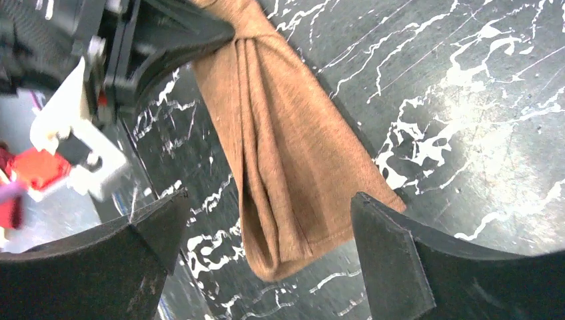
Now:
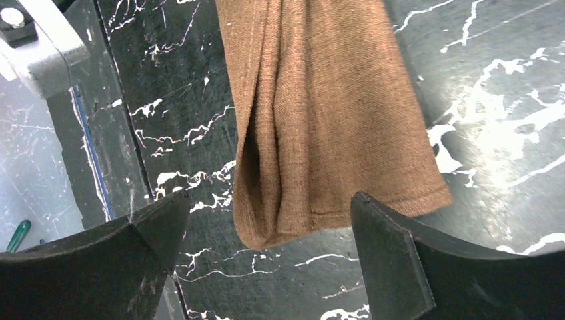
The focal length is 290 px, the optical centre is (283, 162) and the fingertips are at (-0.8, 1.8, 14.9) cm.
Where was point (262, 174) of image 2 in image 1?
[261, 220]
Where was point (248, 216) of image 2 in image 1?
[257, 254]
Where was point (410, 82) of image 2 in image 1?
[349, 129]
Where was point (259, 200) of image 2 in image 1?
[264, 240]
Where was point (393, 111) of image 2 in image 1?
[342, 153]
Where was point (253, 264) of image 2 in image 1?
[277, 300]
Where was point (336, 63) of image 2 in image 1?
[297, 127]
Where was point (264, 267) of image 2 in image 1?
[286, 300]
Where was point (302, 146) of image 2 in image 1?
[282, 193]
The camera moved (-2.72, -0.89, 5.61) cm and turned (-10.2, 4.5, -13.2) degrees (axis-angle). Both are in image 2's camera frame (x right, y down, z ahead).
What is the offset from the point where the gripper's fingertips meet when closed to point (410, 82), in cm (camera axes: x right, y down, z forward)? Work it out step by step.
Match in image 1: (349, 129)
Lens distortion: small
Corrected for the turn = (349, 129) rotated by (10.2, -4.5, 13.2) degrees = (339, 90)
Parallax in x = 339 - 410 = -71 px
Pixels from centre = 339 - 283 = 56 px
Depth = (focal length * move right - pixels from centre * move ahead) / parallax = (290 * (-2.72) - 56 * 5.61) / (-71) = (-788.8 - 314.16) / (-71) = -1102.96 / (-71) = 15.5 cm
Right of the camera = (x - centre x) * depth / focal length = (410 - 283) * 15.5 / 290 = 6.8 cm
Down from the camera = (y - centre y) * depth / focal length = (82 - 162) * 15.5 / 290 = -4.3 cm
Offset = (right, down, depth) - fingertips = (6.8, -4.3, 15.5) - (-0.8, 1.8, 14.9) = (7.6, -6.1, 0.6) cm
Would closing now pinch that exact spot? no
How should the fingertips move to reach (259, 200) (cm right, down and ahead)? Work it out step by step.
Match in image 1: (264, 240)
Lens distortion: small
Corrected for the turn = (264, 240) rotated by (10.2, -4.5, 13.2) degrees = (231, 179)
Parallax in x = 231 - 259 = -28 px
Pixels from centre = 231 - 283 = -52 px
Depth = (focal length * move right - pixels from centre * move ahead) / parallax = (290 * (-2.72) - (-52) * 5.61) / (-28) = (-788.8 - (-291.72)) / (-28) = -497.08 / (-28) = 17.8 cm
Right of the camera = (x - centre x) * depth / focal length = (259 - 283) * 17.8 / 290 = -1.5 cm
Down from the camera = (y - centre y) * depth / focal length = (200 - 162) * 17.8 / 290 = 2.3 cm
Offset = (right, down, depth) - fingertips = (-1.5, 2.3, 17.8) - (-0.8, 1.8, 14.9) = (-0.7, 0.5, 2.9) cm
Would closing now pinch that exact spot? no
